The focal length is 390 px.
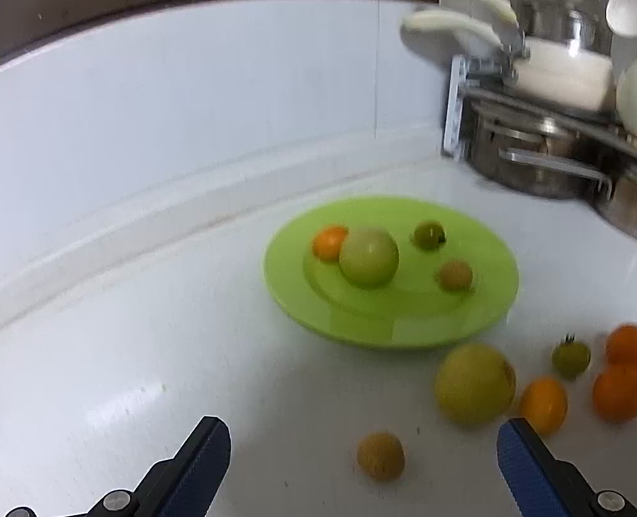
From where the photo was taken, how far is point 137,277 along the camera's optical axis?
0.366 m

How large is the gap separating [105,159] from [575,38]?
0.565m

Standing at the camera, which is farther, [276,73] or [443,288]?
[276,73]

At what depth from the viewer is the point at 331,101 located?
46.2 cm

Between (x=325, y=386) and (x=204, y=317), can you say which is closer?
(x=325, y=386)

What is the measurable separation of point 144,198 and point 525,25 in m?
0.523

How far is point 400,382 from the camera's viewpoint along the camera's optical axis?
244 millimetres

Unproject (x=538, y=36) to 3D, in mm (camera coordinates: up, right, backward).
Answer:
(311, 274, -398)

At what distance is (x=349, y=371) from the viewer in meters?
0.255

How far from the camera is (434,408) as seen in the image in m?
0.224

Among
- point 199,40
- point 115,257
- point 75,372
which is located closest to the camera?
point 75,372

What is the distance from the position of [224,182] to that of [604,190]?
0.481 meters

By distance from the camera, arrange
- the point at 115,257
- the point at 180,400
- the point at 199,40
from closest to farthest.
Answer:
the point at 180,400, the point at 199,40, the point at 115,257

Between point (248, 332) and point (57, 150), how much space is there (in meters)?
0.265

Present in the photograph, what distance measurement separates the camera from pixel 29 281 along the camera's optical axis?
329 mm

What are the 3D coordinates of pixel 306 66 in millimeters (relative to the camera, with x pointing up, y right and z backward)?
(227, -20, -420)

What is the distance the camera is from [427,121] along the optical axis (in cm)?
56.2

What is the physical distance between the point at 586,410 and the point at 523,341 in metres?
0.075

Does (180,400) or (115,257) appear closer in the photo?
(180,400)

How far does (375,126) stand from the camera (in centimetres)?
51.7

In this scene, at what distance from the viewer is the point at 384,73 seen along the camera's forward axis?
1.576 feet

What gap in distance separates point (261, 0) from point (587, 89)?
1.309 ft

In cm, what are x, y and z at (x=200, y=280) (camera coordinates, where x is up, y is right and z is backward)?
(-1.8, -11.1, -35.3)
